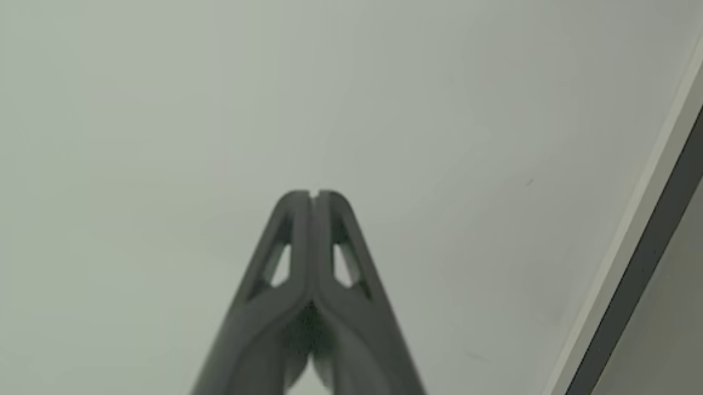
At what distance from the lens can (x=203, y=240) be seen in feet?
2.209

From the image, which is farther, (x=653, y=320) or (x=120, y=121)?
(x=653, y=320)

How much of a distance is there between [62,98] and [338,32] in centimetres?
27.5

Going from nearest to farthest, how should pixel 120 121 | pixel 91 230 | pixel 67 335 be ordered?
1. pixel 120 121
2. pixel 91 230
3. pixel 67 335

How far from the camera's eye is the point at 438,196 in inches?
26.77

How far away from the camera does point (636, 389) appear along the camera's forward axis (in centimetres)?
80.3

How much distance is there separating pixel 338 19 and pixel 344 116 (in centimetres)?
10.1

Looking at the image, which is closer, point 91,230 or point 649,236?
point 91,230

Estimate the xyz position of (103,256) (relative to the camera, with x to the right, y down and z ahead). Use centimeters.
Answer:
(-28.6, 6.7, 66.8)

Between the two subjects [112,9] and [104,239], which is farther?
[104,239]

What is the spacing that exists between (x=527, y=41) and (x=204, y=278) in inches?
17.48

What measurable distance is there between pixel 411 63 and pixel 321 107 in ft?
0.324

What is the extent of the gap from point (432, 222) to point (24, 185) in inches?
17.61

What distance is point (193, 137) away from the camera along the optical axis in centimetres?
59.8

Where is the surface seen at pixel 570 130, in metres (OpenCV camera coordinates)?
(0.233, -0.074, 0.652)

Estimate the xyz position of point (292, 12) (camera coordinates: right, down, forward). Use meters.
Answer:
(-0.057, -0.172, 0.540)

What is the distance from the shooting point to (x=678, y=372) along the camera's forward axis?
0.729m

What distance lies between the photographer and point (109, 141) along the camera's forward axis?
590 millimetres

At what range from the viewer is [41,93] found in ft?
1.811

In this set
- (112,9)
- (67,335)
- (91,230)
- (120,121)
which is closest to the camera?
(112,9)

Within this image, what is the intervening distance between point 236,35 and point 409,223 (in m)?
0.291

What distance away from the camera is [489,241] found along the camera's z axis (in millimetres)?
727

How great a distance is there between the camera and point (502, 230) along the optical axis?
0.719 meters
